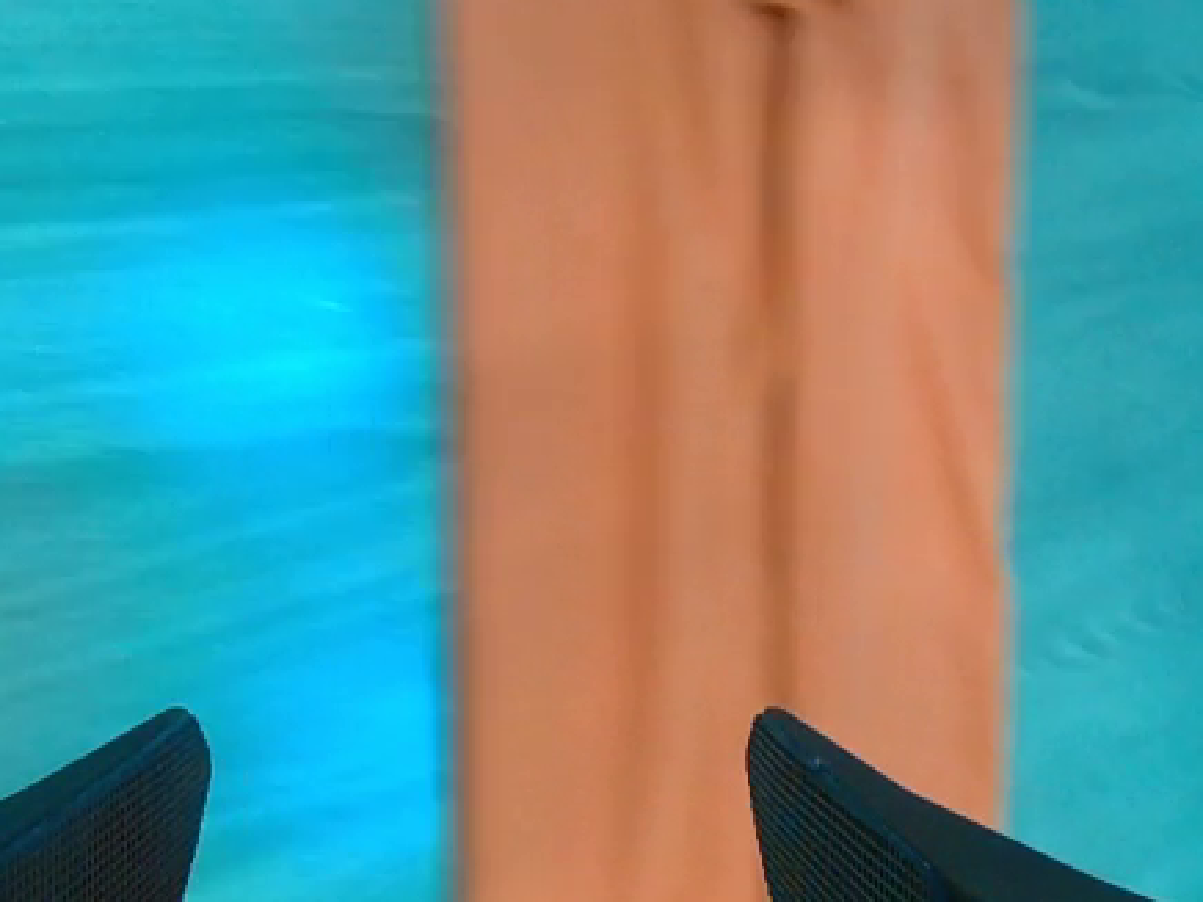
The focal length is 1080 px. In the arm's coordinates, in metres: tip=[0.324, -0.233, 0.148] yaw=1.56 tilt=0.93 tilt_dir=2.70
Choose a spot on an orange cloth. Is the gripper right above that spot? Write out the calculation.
Orange cloth: pixel (732, 158)
Where the gripper would land: (227, 635)
Offset right in the picture ≈ 0.157 m
Offset up in the picture ≈ 0.139 m
Picture right, in the arm's axes = (cos(yaw), sin(yaw)) = (cos(1.56), sin(1.56)) = (0.011, 1.000)
Picture up, in the arm's axes = (-sin(yaw), cos(yaw)) = (-1.000, 0.011)
Move = offset right * picture right + offset up * picture up = 0.157 * (0.011, 1.000) + 0.139 * (-1.000, 0.011) = (-0.137, 0.159) m
Target = tip + move = (0.324, -0.233) + (-0.137, 0.159) = (0.187, -0.074) m
Length of the move = sqrt((-0.137)^2 + 0.159^2) = 0.210 m
Lined up (within 0.02 m)? 0.210 >= 0.02, so no
